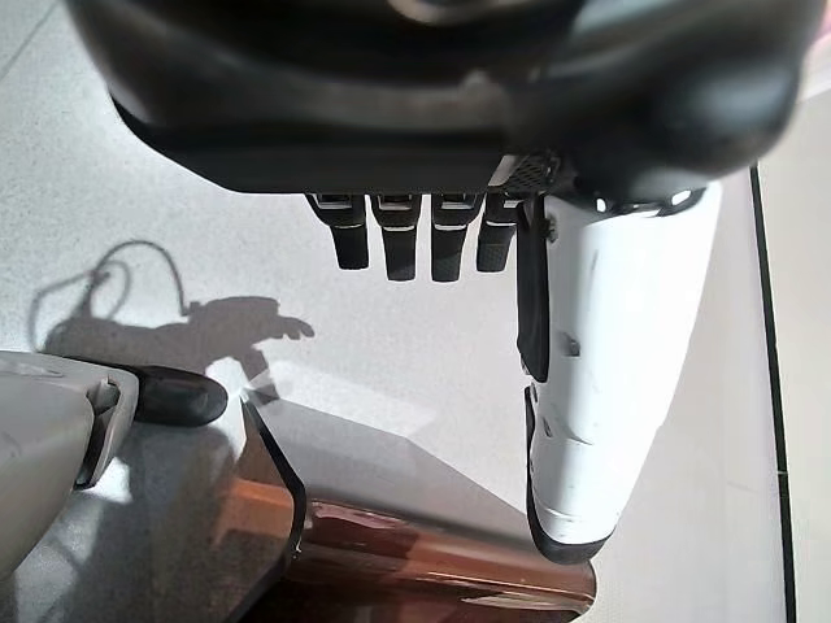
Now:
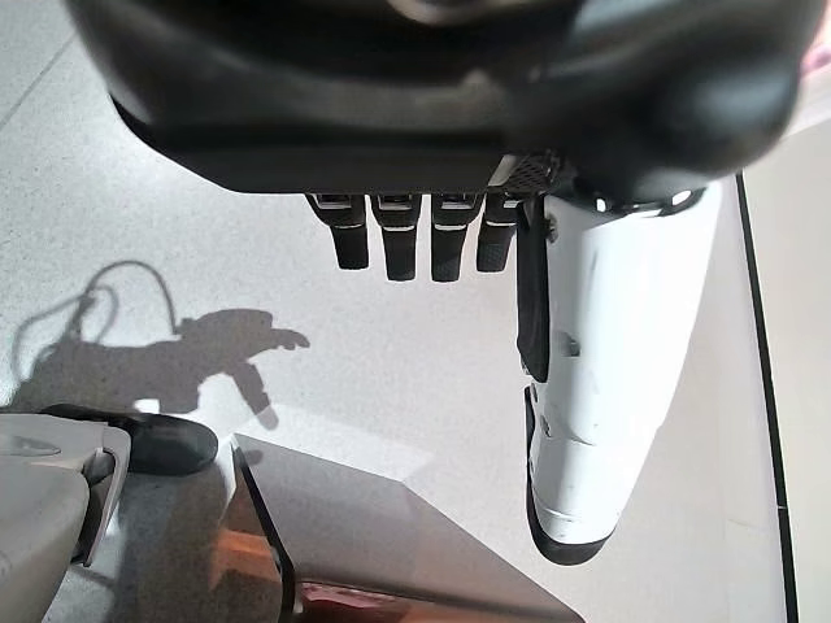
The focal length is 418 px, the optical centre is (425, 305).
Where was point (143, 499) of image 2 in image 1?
[155, 448]
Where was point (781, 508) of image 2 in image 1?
[781, 473]
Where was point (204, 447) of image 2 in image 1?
[214, 399]
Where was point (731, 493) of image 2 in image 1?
[731, 459]
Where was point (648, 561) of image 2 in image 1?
[647, 520]
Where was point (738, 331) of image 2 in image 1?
[744, 300]
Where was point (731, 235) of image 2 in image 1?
[741, 203]
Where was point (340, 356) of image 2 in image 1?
[346, 315]
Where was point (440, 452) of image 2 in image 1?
[445, 411]
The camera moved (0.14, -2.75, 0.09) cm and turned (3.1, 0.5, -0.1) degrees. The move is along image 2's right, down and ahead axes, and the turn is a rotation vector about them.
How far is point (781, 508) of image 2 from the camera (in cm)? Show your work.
Match in image 1: (781, 473)
Lens distortion: small
With the camera's turn undone = (781, 473) rotated by (-3.1, -0.5, 0.1) degrees = (783, 499)
Shift in y = 499 - 508 = -9 px, too small to triangulate
Depth by eye ≈ 134.8 cm
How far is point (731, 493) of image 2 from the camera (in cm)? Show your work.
Match in image 1: (731, 459)
Lens distortion: small
With the camera's turn undone = (731, 459) rotated by (-3.1, -0.5, 0.1) degrees = (732, 485)
Shift in y = 485 - 493 = -8 px, too small to triangulate
Depth by eye ≈ 126.8 cm
